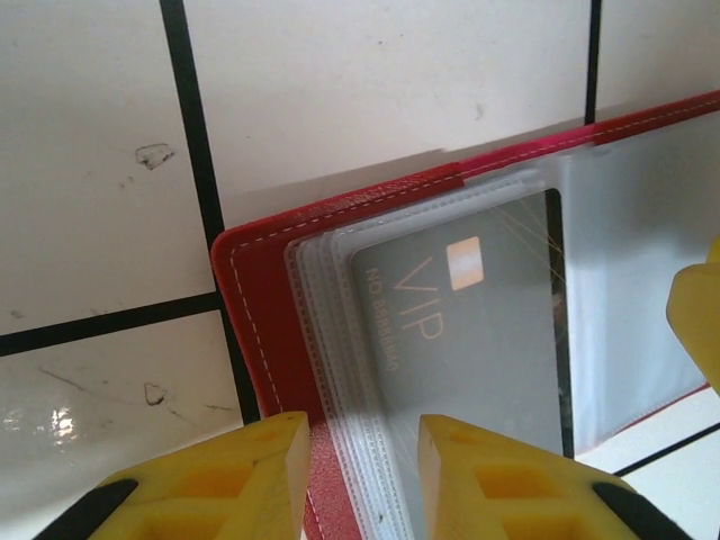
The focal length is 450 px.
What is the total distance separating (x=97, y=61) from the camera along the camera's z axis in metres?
0.07

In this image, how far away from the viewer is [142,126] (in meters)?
0.08

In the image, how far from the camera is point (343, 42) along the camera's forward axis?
0.293 feet

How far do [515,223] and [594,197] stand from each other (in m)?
0.03

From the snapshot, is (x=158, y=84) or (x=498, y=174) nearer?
(x=158, y=84)

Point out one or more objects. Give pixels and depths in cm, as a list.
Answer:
- grey VIP card (461, 326): 10.8 cm

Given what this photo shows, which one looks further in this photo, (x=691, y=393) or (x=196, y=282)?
(x=691, y=393)

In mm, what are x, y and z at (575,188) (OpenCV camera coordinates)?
(55, -21, 112)

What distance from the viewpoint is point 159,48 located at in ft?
0.25

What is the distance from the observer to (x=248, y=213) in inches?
3.56

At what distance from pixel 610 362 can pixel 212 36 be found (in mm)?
139

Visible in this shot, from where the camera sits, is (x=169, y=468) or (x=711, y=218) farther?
(x=711, y=218)

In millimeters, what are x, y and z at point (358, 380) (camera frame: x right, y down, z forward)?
(0, 24, 100)

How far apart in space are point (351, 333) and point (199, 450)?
0.124 ft

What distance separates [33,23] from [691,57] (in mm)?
159

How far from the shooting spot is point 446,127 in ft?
0.34

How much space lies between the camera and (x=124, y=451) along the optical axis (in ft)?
0.30

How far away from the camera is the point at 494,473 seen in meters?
0.07
